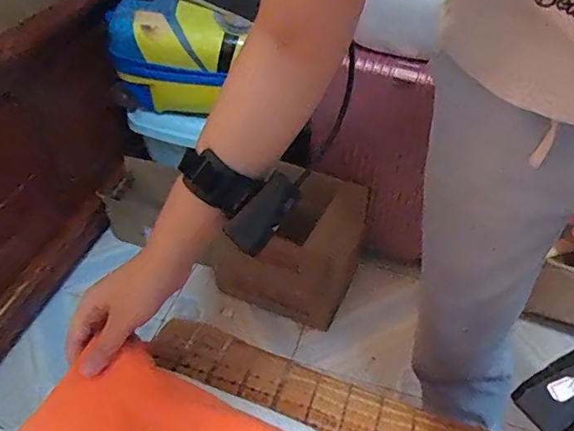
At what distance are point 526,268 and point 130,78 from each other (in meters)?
0.817

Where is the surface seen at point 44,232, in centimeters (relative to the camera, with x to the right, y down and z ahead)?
(-51.4, 3.6, 108.6)

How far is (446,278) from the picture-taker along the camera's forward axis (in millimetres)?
608

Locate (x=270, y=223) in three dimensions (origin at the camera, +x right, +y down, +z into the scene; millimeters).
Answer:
(-13, 7, 426)

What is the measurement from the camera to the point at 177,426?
41.4cm

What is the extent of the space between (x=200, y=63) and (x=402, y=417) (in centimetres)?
77.1

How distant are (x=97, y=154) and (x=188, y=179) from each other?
827 millimetres

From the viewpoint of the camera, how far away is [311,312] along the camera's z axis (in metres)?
1.095

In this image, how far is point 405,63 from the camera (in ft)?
2.836

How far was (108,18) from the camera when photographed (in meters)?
0.994

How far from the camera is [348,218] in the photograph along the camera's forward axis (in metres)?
1.048

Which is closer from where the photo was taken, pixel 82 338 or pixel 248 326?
pixel 82 338

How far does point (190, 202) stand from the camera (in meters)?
0.415

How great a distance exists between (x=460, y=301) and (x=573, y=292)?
50.5cm

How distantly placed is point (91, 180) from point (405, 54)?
74.8 cm

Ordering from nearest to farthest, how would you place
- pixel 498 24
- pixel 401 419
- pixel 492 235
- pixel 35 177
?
pixel 498 24
pixel 401 419
pixel 492 235
pixel 35 177

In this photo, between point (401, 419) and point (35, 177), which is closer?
point (401, 419)

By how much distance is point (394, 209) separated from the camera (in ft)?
3.561

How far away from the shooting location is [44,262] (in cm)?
109.6

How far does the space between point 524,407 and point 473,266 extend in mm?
273

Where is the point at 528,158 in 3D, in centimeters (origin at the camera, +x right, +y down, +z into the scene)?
(21.8, -5.1, 44.0)

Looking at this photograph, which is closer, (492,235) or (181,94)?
(492,235)

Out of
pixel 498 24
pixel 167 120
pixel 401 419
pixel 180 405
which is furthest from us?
pixel 167 120
